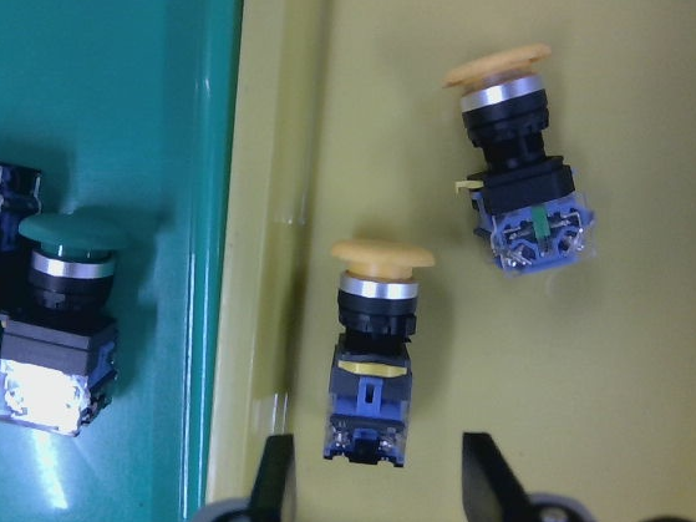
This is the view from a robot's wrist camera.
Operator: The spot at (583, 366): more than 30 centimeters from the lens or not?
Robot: no
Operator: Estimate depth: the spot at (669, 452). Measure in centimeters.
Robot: 24.2
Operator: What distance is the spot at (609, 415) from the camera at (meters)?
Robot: 0.240
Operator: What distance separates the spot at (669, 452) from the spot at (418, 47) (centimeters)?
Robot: 19.4
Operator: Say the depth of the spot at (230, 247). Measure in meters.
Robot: 0.204
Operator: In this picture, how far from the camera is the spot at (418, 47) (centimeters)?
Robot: 22.3
